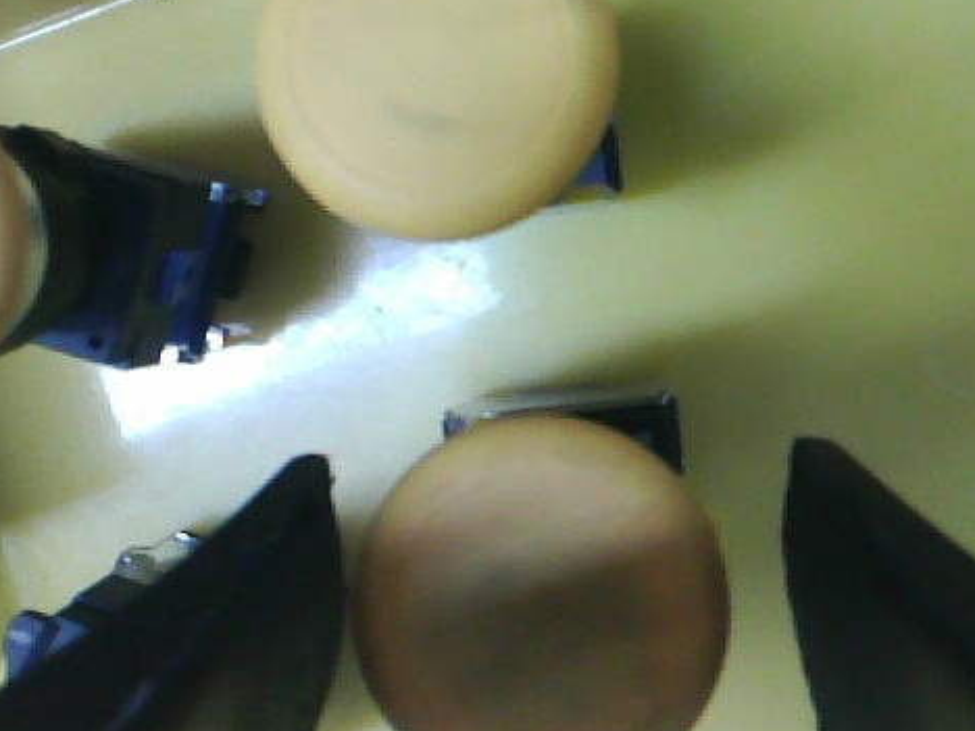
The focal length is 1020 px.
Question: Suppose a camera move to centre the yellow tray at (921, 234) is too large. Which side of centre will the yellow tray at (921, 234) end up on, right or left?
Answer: left

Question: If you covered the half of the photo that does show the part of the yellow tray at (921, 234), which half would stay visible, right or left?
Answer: left

